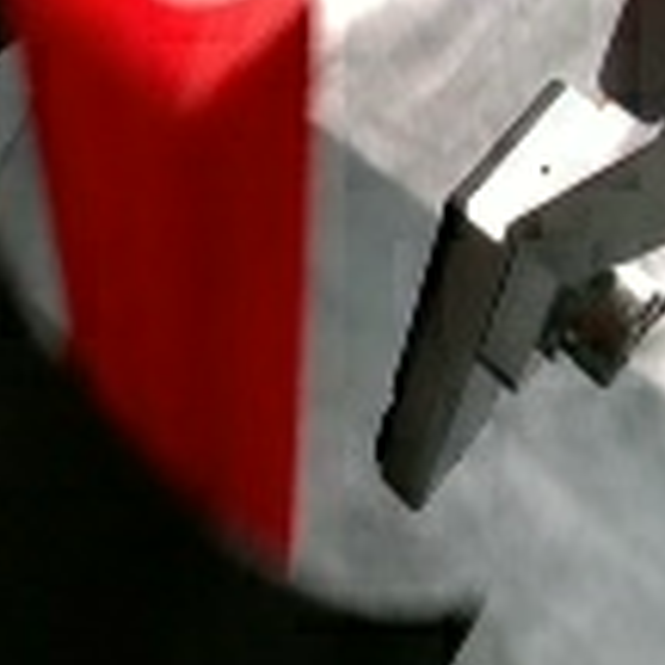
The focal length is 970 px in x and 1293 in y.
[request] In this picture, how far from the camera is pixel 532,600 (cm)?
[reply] 40.2 centimeters
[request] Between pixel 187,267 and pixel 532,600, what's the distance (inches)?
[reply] 12.0 inches
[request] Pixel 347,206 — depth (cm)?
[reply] 52.5 centimeters
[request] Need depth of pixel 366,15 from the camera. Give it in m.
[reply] 0.646 meters
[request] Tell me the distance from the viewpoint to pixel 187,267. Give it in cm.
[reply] 12.6 centimeters
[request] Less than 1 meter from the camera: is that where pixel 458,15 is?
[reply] yes
